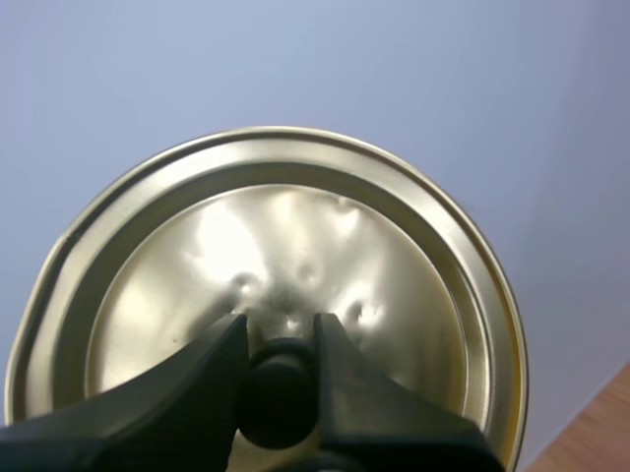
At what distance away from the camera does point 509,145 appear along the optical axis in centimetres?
37.4

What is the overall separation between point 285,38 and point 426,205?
0.768 ft

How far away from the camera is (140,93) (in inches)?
12.31

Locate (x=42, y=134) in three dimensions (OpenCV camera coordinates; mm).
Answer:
(-226, -82, 307)

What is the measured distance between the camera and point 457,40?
0.331 metres

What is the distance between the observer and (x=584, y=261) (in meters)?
0.450

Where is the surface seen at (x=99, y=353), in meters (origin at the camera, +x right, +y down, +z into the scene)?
(-0.084, 0.045, 0.143)

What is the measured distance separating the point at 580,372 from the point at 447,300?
0.482 m

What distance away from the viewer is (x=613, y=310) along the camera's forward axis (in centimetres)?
49.0

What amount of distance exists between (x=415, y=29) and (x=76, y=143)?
0.299 metres

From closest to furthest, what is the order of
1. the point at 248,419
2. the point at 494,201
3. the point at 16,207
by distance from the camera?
the point at 248,419, the point at 16,207, the point at 494,201

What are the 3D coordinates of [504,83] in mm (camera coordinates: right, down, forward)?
(170, -142, 354)

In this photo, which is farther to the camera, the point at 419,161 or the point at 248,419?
the point at 419,161

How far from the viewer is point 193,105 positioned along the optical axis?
31.8 centimetres

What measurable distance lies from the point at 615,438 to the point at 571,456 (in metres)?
0.057

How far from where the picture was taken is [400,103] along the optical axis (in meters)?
0.330

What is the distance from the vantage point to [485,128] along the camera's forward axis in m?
0.360

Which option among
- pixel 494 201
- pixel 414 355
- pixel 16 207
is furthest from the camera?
pixel 494 201

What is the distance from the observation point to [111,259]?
0.143m

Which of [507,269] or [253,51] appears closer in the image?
[253,51]

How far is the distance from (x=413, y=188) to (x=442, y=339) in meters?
0.060

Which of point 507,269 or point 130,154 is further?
point 507,269

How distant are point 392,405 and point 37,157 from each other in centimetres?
35.4
